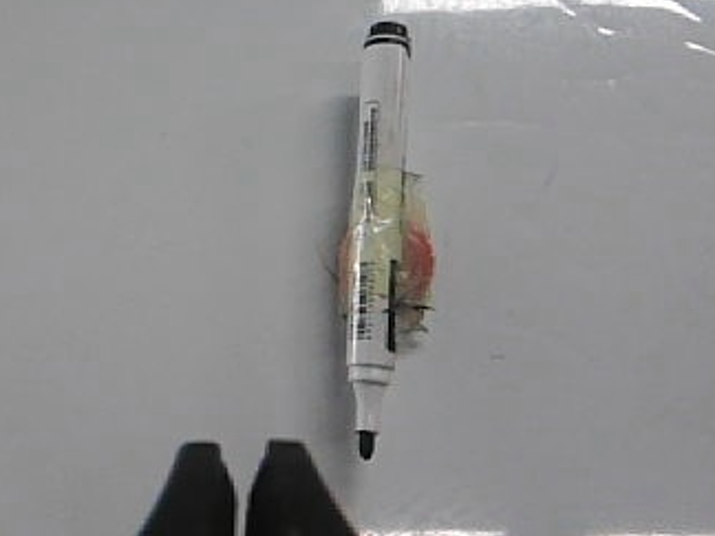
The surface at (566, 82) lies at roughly 380 millimeters from the camera.
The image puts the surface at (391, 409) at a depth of 340 millimeters.
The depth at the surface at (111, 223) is 350 millimeters.
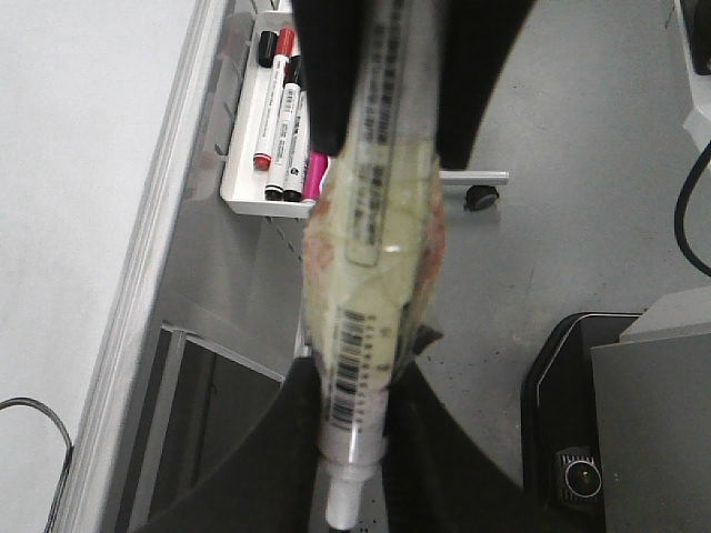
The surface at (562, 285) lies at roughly 1039 millimeters from the camera.
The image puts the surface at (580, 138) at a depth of 1152 millimeters.
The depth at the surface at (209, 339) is 411 millimeters.
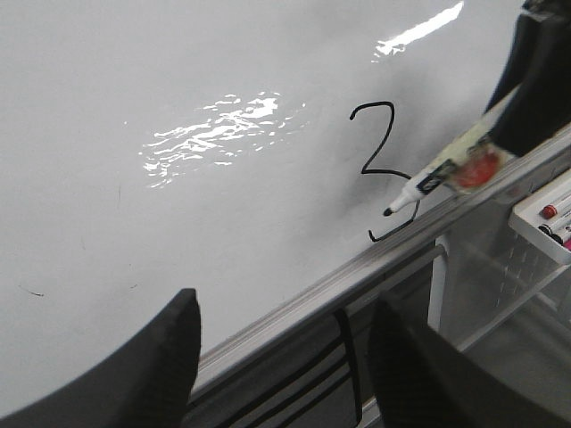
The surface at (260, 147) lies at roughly 314 millimeters from the camera.
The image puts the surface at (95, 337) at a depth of 279 millimeters.
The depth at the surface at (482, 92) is 375 millimeters.
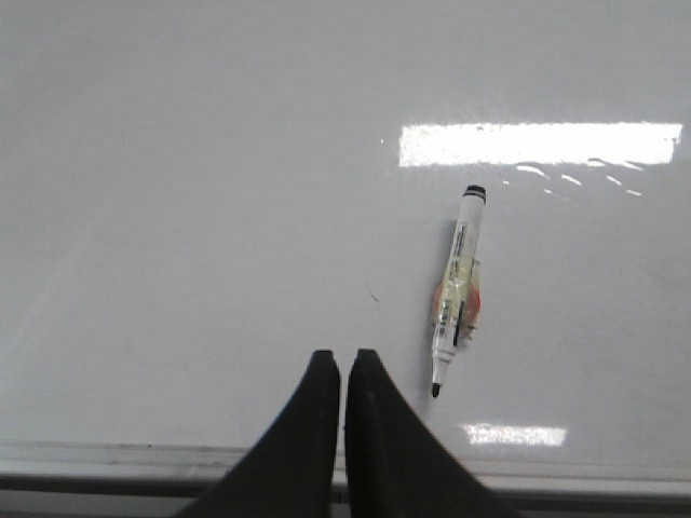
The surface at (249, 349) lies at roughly 336 millimeters from the camera.
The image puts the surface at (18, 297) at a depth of 347 millimeters.
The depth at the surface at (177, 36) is 442 millimeters.
